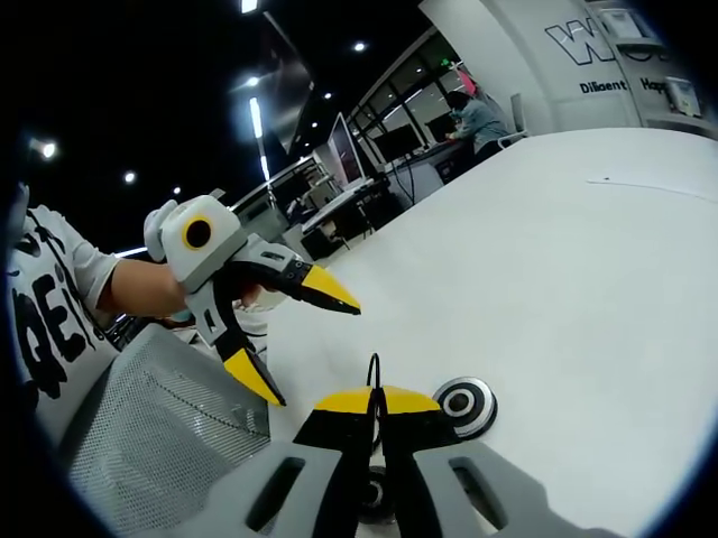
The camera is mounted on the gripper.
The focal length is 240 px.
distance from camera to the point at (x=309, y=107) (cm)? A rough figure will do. That's 53 cm.
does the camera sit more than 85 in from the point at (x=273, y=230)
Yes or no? Yes.
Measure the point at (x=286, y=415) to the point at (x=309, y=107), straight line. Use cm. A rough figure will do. Around 70 cm, point to point.
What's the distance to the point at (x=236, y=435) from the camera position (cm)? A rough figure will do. Around 19 cm.
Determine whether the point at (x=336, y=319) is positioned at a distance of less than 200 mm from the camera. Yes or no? No.
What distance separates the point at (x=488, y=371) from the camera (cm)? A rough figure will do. Maybe 14 cm.
